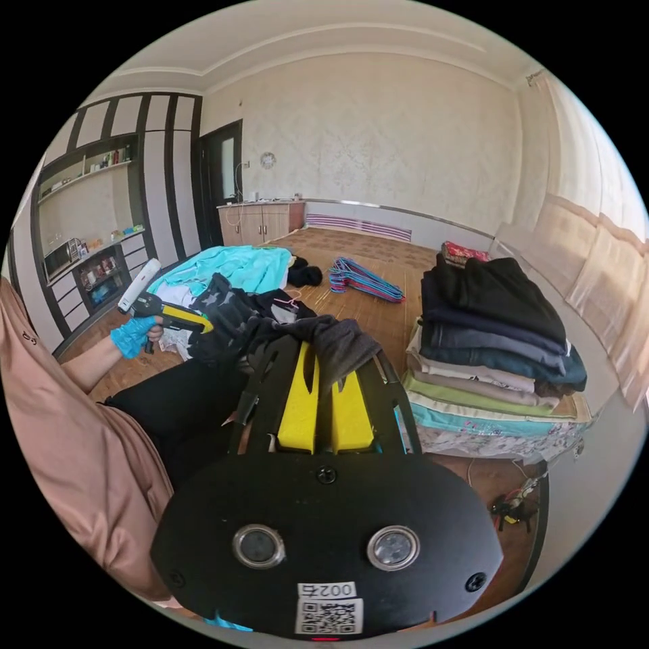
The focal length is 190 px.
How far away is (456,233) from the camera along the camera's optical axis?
1.99 metres

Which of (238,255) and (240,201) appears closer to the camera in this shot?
(238,255)

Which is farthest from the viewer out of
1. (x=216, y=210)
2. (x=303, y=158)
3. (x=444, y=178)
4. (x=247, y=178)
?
(x=216, y=210)

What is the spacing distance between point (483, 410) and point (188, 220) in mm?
4725

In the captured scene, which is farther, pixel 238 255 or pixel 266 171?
pixel 266 171

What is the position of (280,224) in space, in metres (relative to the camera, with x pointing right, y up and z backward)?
(-0.637, 1.390, -2.318)

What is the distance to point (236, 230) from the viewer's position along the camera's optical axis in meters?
2.57

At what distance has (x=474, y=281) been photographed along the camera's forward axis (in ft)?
1.25

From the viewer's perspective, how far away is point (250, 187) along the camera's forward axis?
2579 mm

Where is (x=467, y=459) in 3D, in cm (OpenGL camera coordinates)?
(85.9, -81.2, -78.2)

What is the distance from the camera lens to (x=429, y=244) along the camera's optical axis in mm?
2210

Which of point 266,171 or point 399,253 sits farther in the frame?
point 266,171

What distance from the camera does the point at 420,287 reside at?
1.15 m

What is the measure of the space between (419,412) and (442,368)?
157mm

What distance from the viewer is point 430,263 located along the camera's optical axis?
1.65m

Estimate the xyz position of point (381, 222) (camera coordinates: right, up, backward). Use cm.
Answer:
(74.9, 141.5, -230.5)

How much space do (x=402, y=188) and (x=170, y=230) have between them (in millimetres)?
3964

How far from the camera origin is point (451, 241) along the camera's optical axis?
2.07 meters

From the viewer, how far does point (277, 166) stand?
7.420ft

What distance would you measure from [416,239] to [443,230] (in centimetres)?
40.0

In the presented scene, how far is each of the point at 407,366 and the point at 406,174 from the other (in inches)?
99.22

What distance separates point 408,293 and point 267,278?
0.81 meters

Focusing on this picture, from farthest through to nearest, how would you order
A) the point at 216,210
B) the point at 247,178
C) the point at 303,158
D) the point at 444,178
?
the point at 216,210 > the point at 247,178 > the point at 303,158 > the point at 444,178
